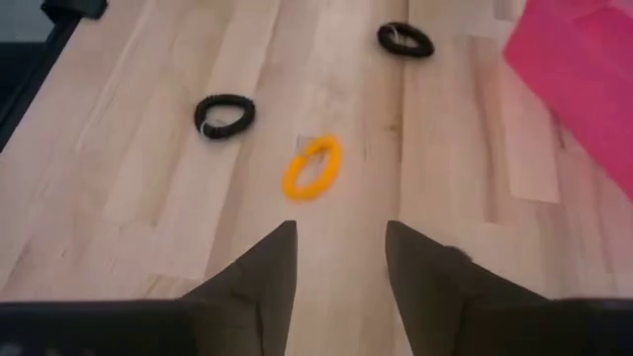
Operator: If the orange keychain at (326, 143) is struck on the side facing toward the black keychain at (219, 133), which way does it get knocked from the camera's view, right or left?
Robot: Right.
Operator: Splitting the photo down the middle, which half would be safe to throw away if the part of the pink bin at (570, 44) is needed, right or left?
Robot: Left.
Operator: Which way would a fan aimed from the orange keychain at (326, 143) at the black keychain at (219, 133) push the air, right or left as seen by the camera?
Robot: Left.
